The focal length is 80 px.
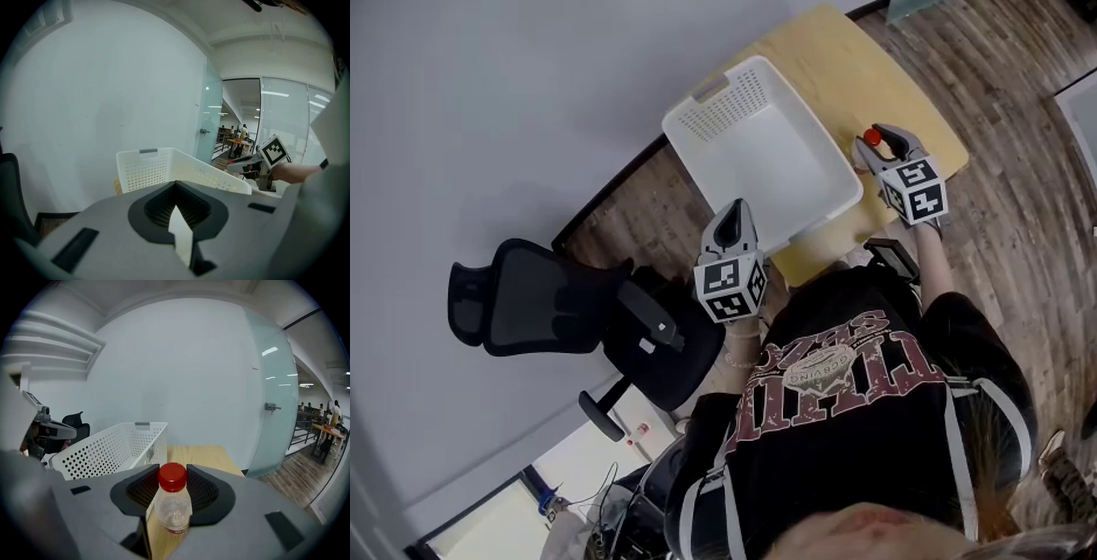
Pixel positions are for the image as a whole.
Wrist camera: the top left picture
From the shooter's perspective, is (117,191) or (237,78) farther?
(237,78)

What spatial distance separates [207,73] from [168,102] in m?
1.001

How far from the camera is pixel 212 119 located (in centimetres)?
150.8

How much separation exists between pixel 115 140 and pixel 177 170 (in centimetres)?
58.9

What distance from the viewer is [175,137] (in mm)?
1070

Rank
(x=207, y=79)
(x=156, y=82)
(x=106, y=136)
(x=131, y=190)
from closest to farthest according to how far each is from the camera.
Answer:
1. (x=131, y=190)
2. (x=106, y=136)
3. (x=156, y=82)
4. (x=207, y=79)

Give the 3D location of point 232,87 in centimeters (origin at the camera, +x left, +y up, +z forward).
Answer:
(-186.3, 172.1, 211.0)

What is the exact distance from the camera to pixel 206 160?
5.779ft

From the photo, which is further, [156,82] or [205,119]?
[205,119]

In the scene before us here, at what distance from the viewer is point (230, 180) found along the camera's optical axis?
0.677 feet

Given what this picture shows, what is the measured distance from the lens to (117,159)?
0.206m

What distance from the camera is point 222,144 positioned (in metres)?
4.070

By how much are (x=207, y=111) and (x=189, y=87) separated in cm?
54.4

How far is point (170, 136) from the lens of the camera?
39.99 inches

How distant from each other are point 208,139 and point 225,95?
187.5 cm

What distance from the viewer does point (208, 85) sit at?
3.955 feet

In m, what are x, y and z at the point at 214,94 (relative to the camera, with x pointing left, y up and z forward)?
(-0.770, 0.887, 1.399)
